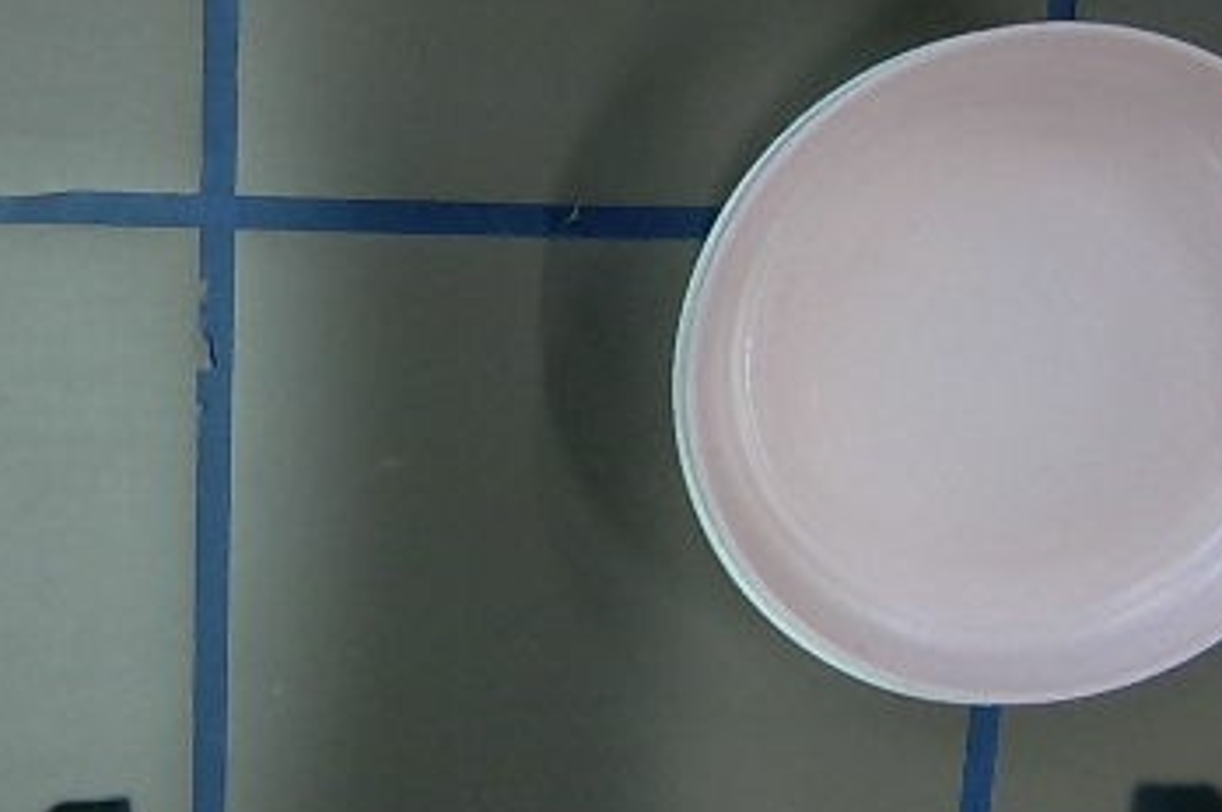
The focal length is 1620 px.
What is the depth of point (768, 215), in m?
0.456
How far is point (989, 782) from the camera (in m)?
0.520
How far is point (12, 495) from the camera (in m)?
0.477
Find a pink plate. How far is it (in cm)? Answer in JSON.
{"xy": [1034, 348], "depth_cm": 48.6}
